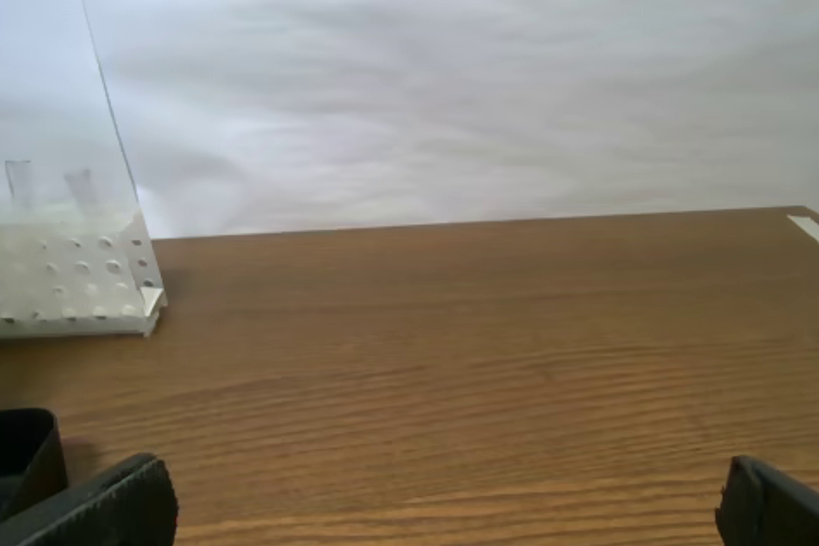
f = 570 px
Operator: Should the end effector go left or right so it's aligned with the rack located at (x=26, y=280)?
Robot: Left, judging by the image.
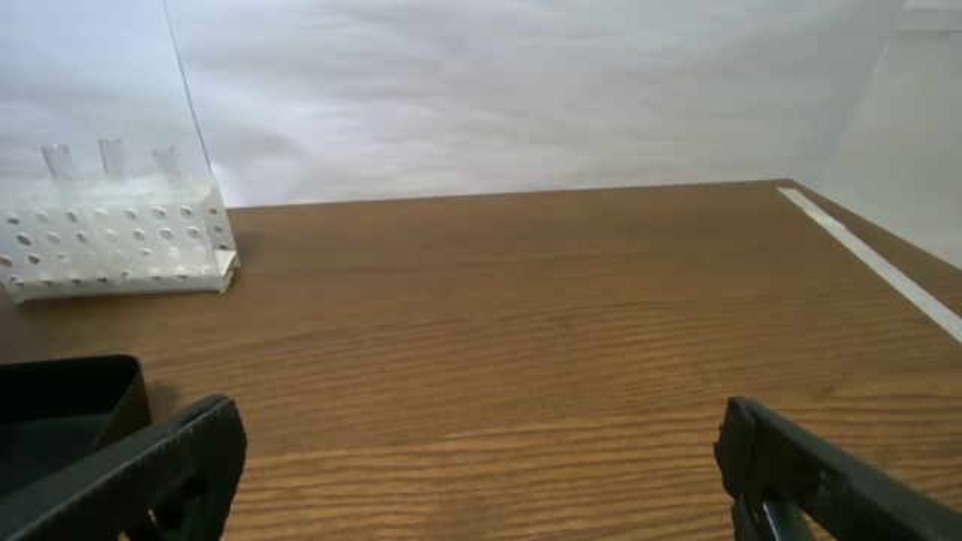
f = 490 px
Operator: Should the end effector go left or right so it's aligned with the white perforated rack located at (x=113, y=248)?
Robot: Left, judging by the image.
